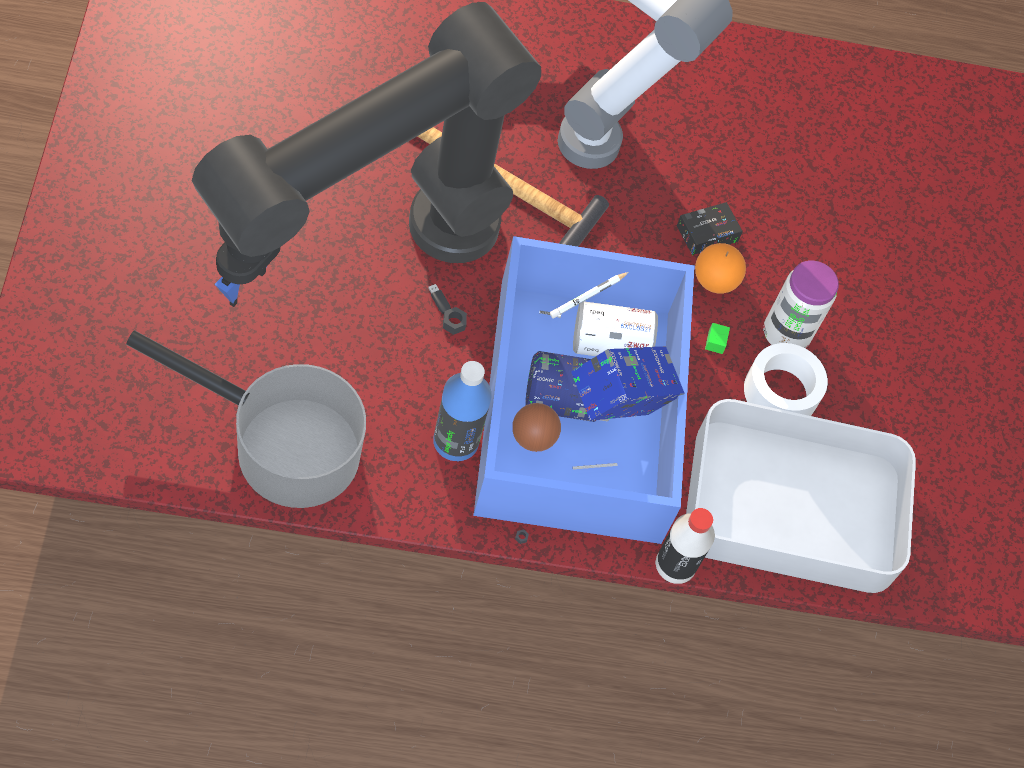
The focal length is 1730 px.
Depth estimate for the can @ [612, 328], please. 2.39 metres
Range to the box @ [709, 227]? 2.59 metres
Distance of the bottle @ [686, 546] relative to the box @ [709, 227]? 0.57 metres
